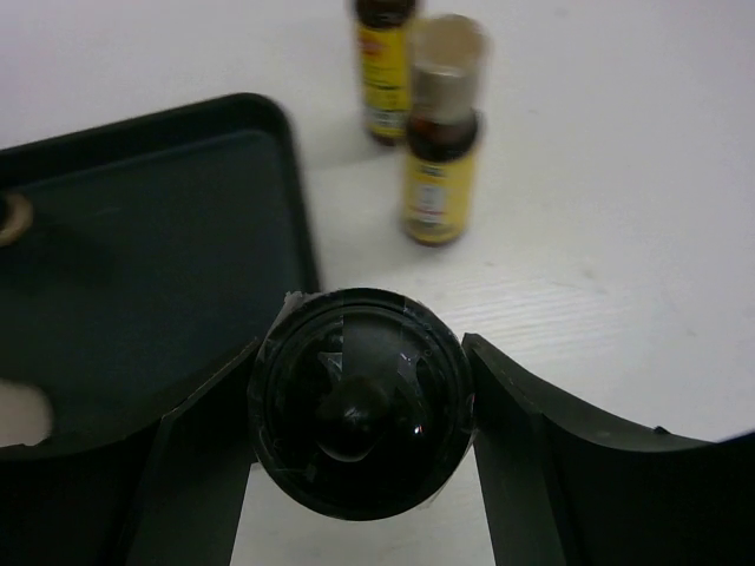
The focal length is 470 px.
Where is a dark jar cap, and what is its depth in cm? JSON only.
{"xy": [362, 394], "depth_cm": 10.4}
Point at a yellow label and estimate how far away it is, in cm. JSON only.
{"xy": [437, 188], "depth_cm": 22.6}
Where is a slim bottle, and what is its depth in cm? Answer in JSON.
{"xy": [450, 41], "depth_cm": 16.3}
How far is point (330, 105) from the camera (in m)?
0.337
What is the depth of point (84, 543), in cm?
6.0
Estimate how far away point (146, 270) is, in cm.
31.2
